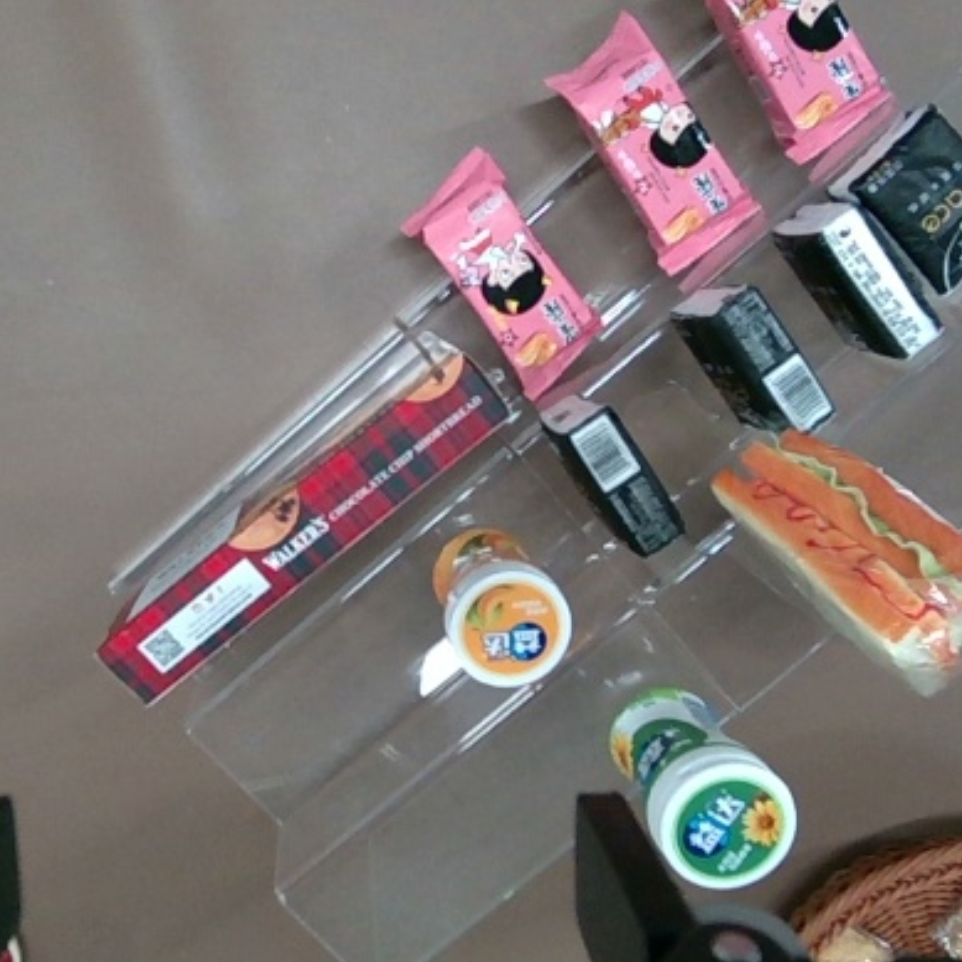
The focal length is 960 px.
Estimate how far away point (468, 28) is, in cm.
53.6
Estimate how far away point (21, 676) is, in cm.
60.0
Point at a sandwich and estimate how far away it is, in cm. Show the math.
Pixel: (884, 567)
Opposite edges: (820, 609), (914, 494)
Span in the image = √((914 - 820)² + (609 - 494)²) = 149 px
True span ≈ 5.6 cm
Distance = focal length × true span / span in the image = 960 × 5.6 / 149 = 36.1 cm
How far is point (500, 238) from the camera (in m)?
0.492
